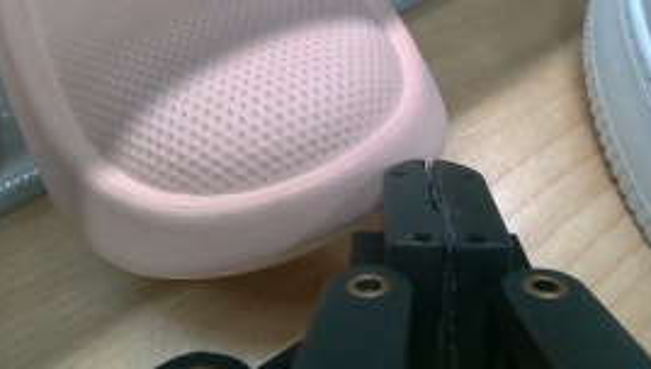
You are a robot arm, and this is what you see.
**Question:** Which has the lower depth value, the spot at pixel (78, 219) or the spot at pixel (567, 294)?
[A] the spot at pixel (78, 219)
[B] the spot at pixel (567, 294)
**Answer:** B

**Question:** Does the camera see the spot at pixel (149, 10) from a shorter distance than the spot at pixel (474, 326)?
[A] Yes
[B] No
**Answer:** B

**Question:** Report the depth value at the spot at pixel (185, 222).
[A] 14.4 cm
[B] 9.8 cm
[C] 21.1 cm
**Answer:** B

**Question:** How far does the spot at pixel (95, 207) lie from the point of view of this shot?
[A] 17.5 cm
[B] 3.6 cm
[C] 6.1 cm
[D] 10.3 cm
**Answer:** D

**Question:** Distance, the spot at pixel (95, 207) to the spot at pixel (185, 222)?
[A] 3.6 cm
[B] 1.8 cm
**Answer:** B

